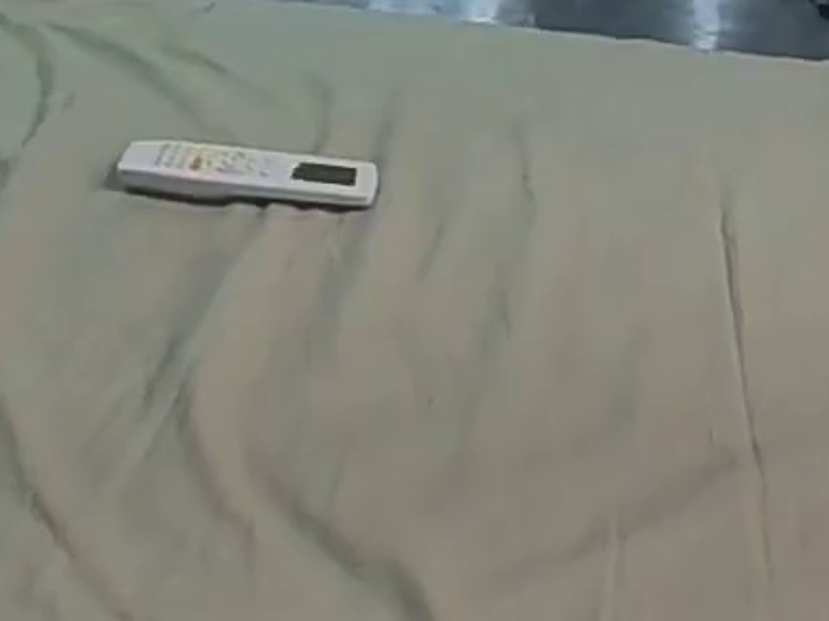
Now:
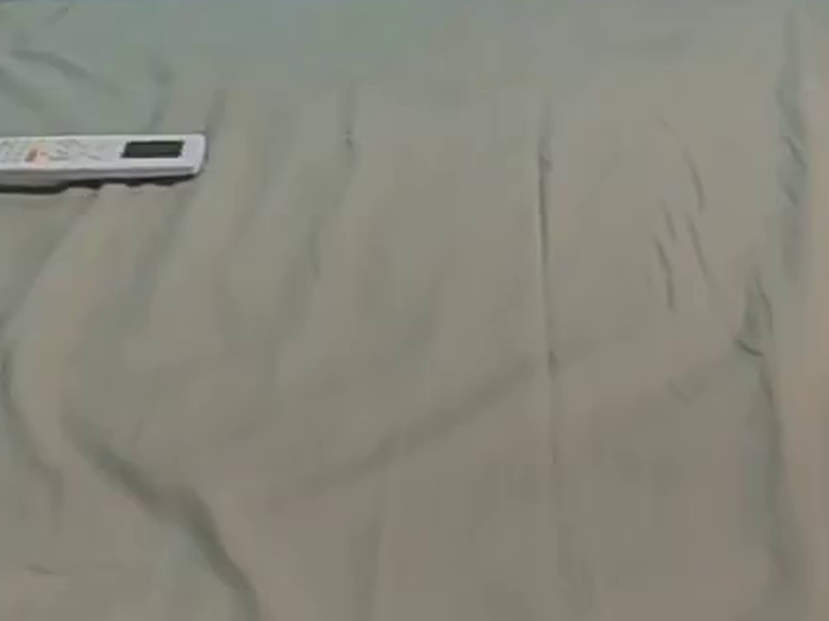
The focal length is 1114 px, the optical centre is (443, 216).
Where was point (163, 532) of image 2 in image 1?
[367, 602]
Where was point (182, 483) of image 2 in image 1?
[385, 549]
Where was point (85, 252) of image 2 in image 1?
[259, 277]
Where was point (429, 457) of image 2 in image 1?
[642, 547]
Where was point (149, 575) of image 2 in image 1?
out of view
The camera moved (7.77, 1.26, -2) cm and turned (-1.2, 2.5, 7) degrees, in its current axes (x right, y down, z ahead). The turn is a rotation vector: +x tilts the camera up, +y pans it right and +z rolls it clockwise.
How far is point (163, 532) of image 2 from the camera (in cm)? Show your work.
Same point in image 1: (367, 602)
Lens distortion: too large to triangulate
Estimated depth ≈ 39.8 cm
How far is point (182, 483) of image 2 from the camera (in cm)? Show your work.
Same point in image 1: (385, 549)
Lens distortion: too large to triangulate
Estimated depth ≈ 42.2 cm
